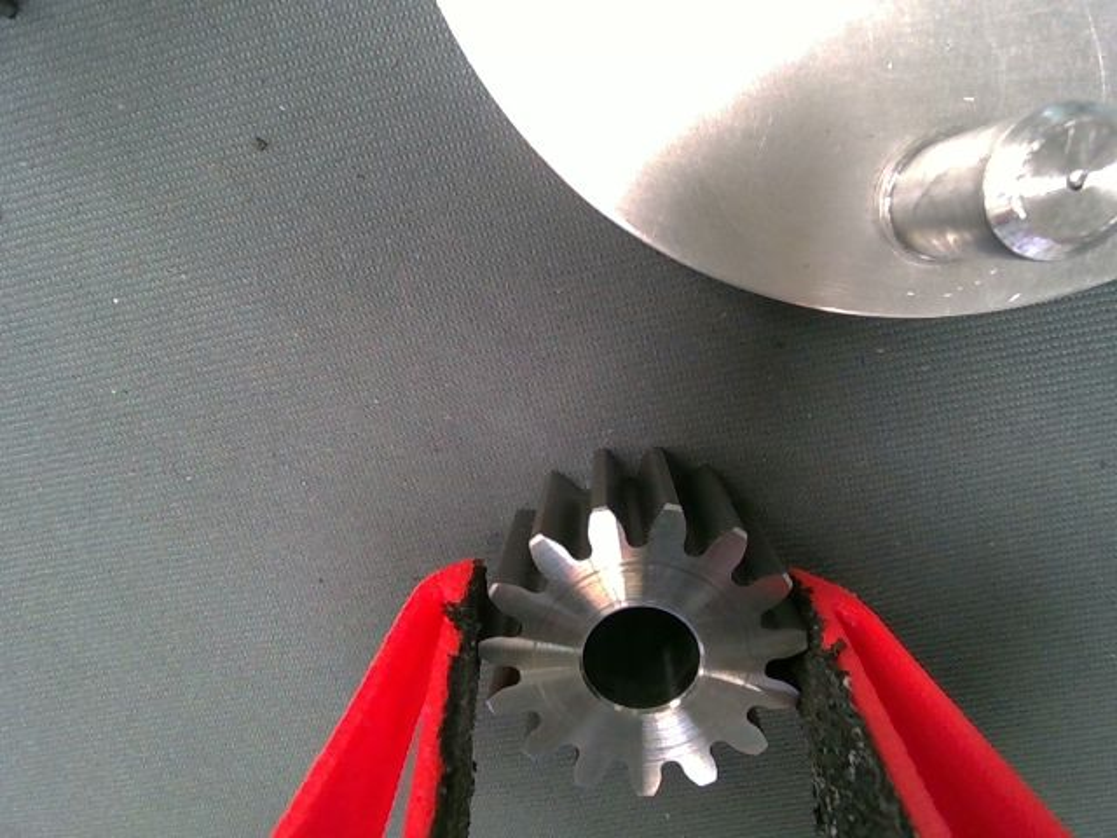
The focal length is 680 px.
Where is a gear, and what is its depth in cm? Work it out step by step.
Position in the image: (641, 650)
Edge pixels: (491, 596), (803, 648)
Apparent size = √((803 - 491)² + (648 - 596)²) = 316 px
Actual size ≈ 3.9 cm
Distance = focal length · actual size / apparent size = 680 · 3.9 / 316 = 8.4 cm
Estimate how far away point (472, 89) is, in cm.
9.1
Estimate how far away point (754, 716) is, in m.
0.088
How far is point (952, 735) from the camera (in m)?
0.064
